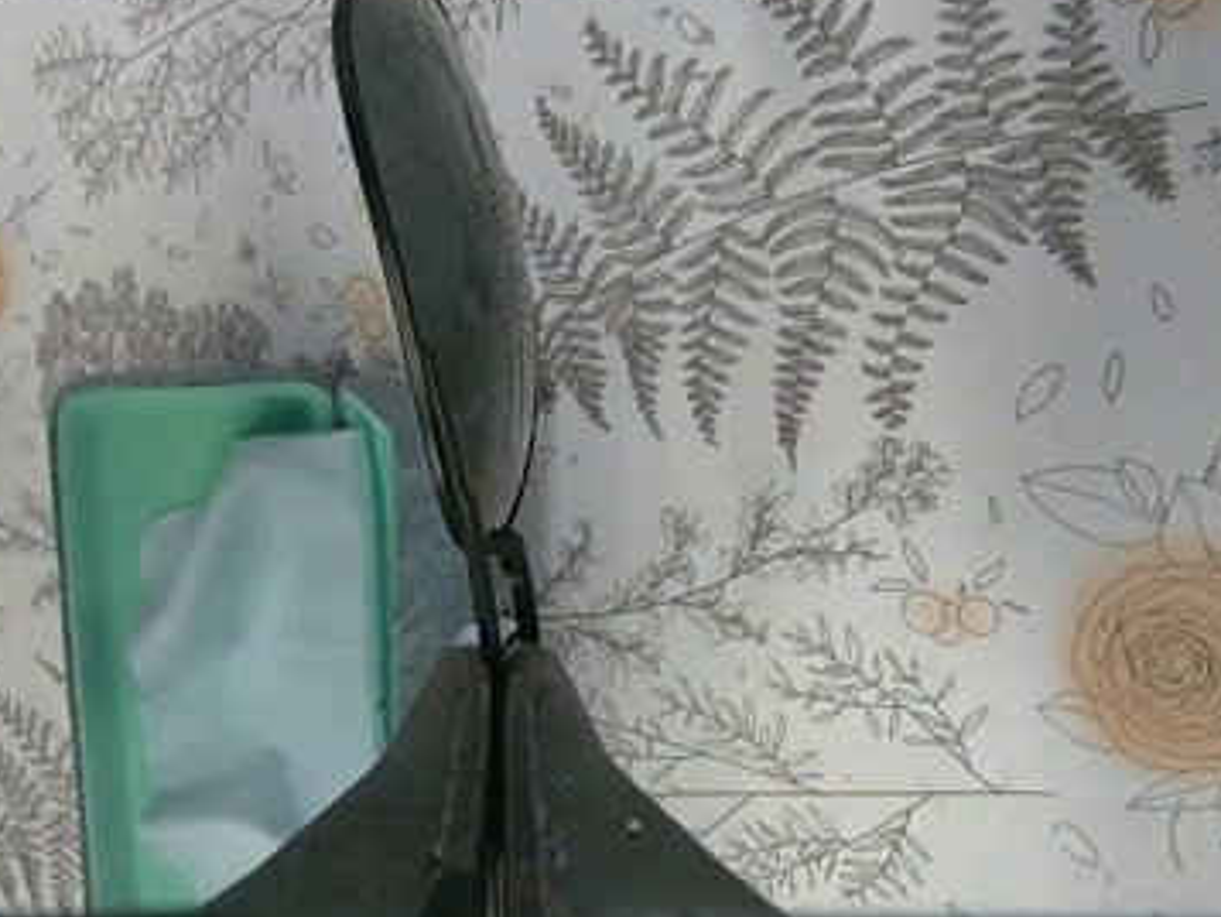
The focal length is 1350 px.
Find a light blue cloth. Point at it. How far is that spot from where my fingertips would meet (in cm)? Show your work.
Where the fingertips would meet: at (493, 685), depth ≈ 14.9 cm
Light blue cloth: at (258, 648), depth ≈ 33.9 cm
Forward = object depth - fingertip depth = 33.9 - 14.9 = 19.0 cm
Right of the fingertips ≈ -6.2 cm
Down from the fingertips ≈ 1.5 cm
Straight-line distance = √(forward² + right² + down²) = √(19.0² + (-6.2)² + 1.5²) = 20.0 cm
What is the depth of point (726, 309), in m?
0.279
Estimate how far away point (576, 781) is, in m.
0.101
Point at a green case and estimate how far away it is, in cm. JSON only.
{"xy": [135, 446], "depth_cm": 31.9}
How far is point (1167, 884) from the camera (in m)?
0.259
